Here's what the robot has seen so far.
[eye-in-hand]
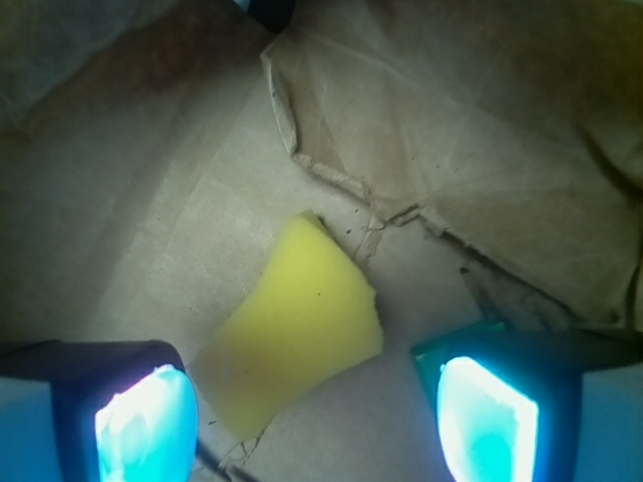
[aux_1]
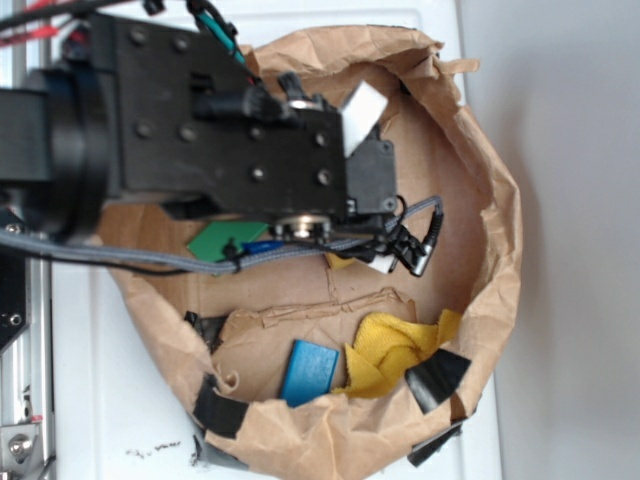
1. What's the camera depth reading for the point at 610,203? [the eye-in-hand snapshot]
Around 114mm
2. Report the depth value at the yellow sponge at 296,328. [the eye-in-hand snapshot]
Around 89mm
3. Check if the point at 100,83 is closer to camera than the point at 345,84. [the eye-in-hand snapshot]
Yes
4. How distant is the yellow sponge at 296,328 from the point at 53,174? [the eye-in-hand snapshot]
Around 93mm
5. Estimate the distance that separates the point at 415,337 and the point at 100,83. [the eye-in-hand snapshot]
Around 132mm
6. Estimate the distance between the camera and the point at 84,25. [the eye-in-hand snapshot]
Around 75mm
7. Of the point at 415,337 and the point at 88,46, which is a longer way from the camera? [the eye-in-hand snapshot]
The point at 415,337
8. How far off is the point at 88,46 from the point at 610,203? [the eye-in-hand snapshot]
Around 169mm
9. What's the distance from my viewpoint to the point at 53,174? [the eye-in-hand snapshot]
Around 100mm
